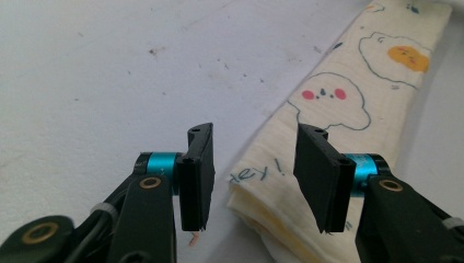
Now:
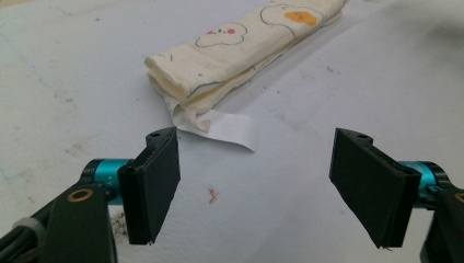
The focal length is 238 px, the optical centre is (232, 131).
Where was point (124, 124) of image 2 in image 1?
[59, 138]
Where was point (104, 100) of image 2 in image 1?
[25, 102]
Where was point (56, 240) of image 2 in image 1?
on the gripper
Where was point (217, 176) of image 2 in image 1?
hidden
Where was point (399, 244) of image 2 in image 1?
on the gripper
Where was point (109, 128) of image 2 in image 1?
[37, 146]
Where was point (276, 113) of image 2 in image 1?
[262, 108]
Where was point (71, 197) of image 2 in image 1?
on the gripper
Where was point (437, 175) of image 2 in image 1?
on the gripper
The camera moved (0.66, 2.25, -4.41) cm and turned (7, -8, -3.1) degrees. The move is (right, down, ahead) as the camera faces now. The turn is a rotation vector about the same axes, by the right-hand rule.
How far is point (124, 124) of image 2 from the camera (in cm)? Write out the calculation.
Match in image 1: (59, 138)
Lens distortion: small
With the camera's turn undone = (59, 138) rotated by (-7, 8, 3.1) degrees = (103, 158)
Shift in y = 158 - 124 = 34 px
Pixels from centre = 158 - 131 = 27 px
Depth = (focal length × move down - pixels from centre × move ahead) / shift = (238 × 2.25 - 27 × (-4.41)) / 34 = (535.5 - (-119.07)) / 34 = 654.57 / 34 = 19.3 cm
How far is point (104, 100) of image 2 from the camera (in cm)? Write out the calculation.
Match in image 1: (25, 102)
Lens distortion: small
With the camera's turn undone = (25, 102) rotated by (-7, 8, 3.1) degrees = (80, 124)
Shift in x = 80 - 104 = -24 px
Pixels from centre = 80 - 232 = -152 px
Depth = (focal length × move right - pixels from centre × move ahead) / shift = (238 × 0.66 - (-152) × (-4.41)) / (-24) = (157.08 - 670.32) / (-24) = -513.24 / (-24) = 21.4 cm
